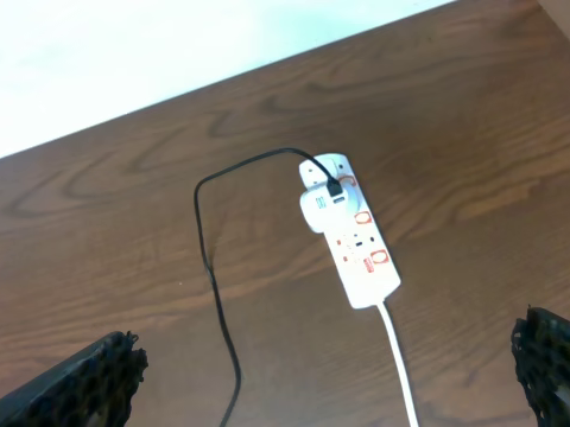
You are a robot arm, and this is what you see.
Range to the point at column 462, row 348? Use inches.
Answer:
Approx. 16.6in
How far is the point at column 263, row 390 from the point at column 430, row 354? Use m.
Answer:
Approx. 0.198m
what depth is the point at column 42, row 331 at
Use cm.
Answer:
Approx. 53.2cm
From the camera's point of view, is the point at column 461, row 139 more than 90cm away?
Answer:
No
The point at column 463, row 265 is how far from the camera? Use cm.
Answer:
Approx. 45.4cm
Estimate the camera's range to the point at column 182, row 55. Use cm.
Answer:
Approx. 57.4cm
